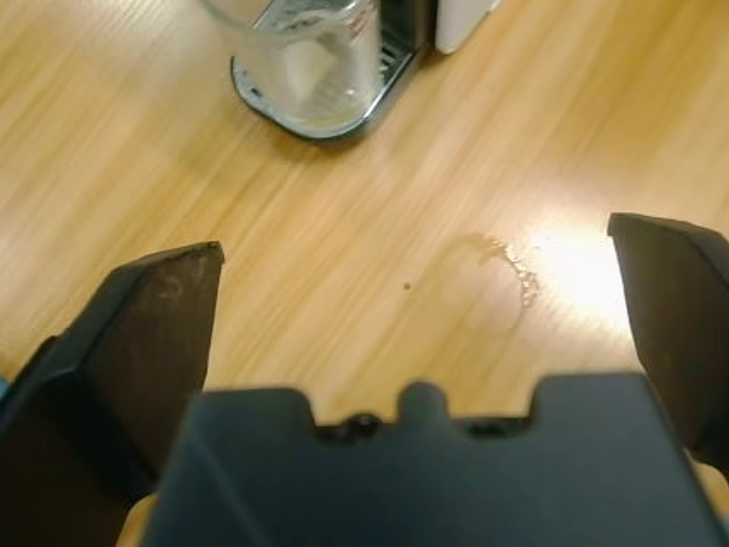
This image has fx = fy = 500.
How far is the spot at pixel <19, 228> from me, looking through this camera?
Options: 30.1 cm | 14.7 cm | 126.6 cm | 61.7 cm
30.1 cm
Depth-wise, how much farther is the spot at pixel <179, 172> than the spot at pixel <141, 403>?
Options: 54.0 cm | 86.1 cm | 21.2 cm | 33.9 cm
21.2 cm
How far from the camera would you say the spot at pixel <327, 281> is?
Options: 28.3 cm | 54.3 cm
28.3 cm
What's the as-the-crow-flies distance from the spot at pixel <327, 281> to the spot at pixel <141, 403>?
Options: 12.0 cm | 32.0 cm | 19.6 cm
19.6 cm
